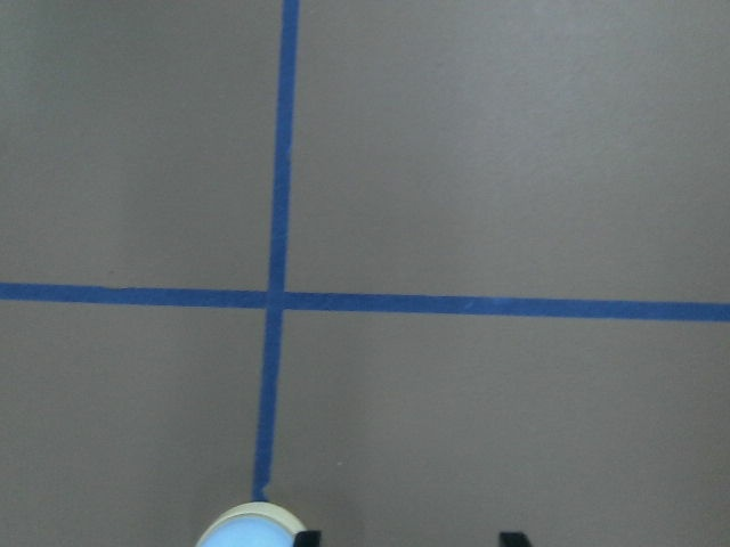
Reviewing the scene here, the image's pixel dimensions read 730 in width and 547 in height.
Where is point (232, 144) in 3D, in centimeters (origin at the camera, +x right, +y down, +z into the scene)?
(-7.7, -7.4, 30.4)

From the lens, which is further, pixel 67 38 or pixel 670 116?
pixel 67 38

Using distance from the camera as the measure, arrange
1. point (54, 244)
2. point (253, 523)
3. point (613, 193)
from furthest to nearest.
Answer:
1. point (54, 244)
2. point (613, 193)
3. point (253, 523)

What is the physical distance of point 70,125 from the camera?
31.3cm

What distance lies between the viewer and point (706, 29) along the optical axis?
0.954 ft

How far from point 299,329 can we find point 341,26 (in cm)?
17.7

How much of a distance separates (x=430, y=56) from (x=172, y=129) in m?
0.15

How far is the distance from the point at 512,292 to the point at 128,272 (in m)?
0.22

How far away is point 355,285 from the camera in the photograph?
292mm

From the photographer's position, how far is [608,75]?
0.960 ft

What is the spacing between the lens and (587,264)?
284mm

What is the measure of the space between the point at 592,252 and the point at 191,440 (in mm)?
243

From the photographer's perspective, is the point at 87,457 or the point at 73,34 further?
the point at 73,34

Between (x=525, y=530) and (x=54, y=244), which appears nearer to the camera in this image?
(x=525, y=530)

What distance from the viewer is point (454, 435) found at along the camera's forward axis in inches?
11.10

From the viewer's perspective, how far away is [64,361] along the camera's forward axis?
0.30 meters

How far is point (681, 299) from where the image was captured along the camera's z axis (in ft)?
0.92

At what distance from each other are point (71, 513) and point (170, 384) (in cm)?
9.1

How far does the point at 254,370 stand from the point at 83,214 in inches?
5.38

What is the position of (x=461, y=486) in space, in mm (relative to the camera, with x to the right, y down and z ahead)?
(51, 114, 279)

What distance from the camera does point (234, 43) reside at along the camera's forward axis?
0.31 meters

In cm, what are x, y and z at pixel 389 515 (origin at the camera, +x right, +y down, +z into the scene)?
(1.3, 13.0, 28.1)

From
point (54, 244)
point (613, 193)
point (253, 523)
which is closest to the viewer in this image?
point (253, 523)
